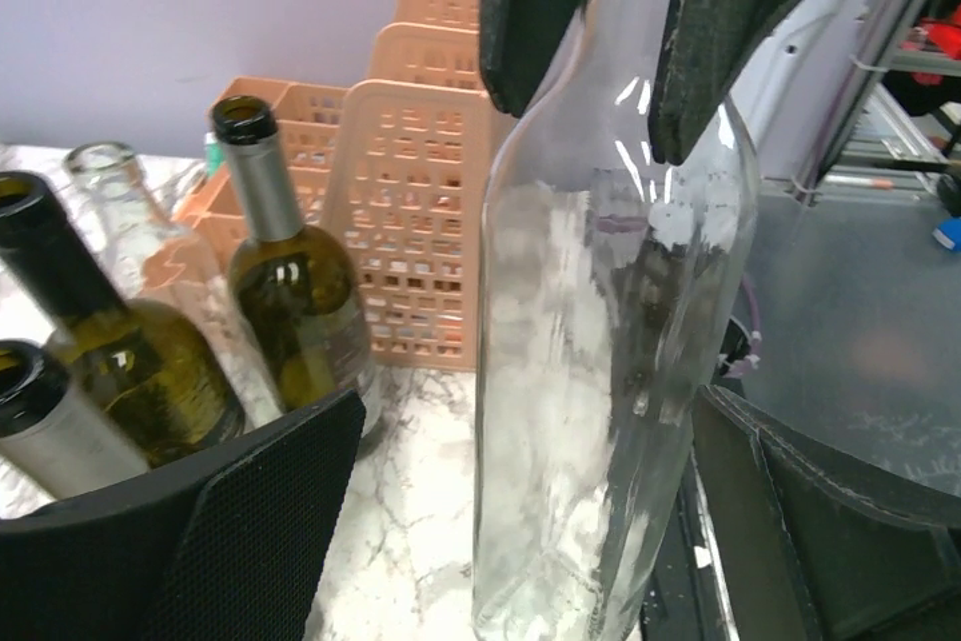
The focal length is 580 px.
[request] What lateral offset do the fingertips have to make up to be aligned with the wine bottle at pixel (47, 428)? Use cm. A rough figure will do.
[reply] 15 cm left
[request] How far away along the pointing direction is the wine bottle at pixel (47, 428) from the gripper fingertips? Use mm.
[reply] around 9 mm
